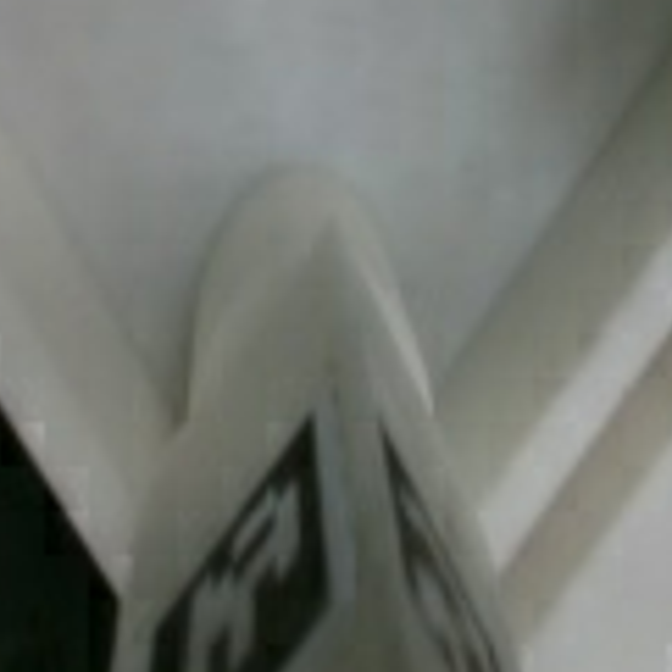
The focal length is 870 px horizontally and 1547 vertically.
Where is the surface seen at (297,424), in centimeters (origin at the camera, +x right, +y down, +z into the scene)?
(-0.4, 0.5, 8.7)

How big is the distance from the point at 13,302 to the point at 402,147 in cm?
6.0

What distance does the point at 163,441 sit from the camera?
0.13 metres

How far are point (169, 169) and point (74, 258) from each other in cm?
1.6

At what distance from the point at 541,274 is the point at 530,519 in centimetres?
2.6

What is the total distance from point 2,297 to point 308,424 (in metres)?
0.04

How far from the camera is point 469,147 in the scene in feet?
0.46

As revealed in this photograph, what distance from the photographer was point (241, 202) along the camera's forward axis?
0.451ft

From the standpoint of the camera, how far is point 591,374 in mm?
121

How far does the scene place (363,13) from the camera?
0.14 m

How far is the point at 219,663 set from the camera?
0.244ft

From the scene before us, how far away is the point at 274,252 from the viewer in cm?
12.4

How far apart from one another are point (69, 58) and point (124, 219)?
0.62 inches

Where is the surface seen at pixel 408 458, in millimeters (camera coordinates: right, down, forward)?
(7, 7, 84)

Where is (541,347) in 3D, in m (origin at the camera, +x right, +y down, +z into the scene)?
(0.031, 0.001, 0.130)

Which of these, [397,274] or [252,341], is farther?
[397,274]

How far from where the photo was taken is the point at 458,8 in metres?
0.14

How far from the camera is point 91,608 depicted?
0.15 meters

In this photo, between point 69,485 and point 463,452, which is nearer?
point 69,485

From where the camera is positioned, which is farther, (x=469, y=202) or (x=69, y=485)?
(x=469, y=202)
